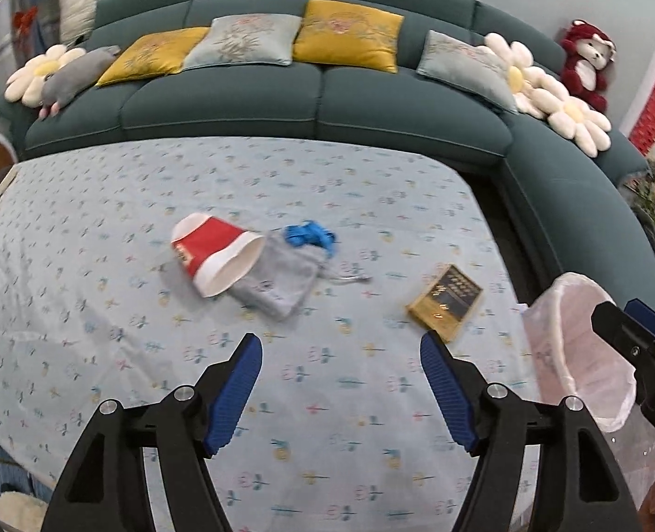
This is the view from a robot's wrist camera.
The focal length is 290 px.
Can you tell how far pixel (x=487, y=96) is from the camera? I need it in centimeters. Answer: Maybe 82.2cm.
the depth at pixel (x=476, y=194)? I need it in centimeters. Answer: Somewhere near 114.5cm.
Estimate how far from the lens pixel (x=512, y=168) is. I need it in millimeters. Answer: I'd estimate 786mm.
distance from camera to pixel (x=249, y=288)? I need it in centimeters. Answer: It's roughly 27.9cm from the lens.
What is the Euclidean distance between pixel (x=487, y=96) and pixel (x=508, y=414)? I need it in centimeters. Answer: My estimate is 116.5cm.
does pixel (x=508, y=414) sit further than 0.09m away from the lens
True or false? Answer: false
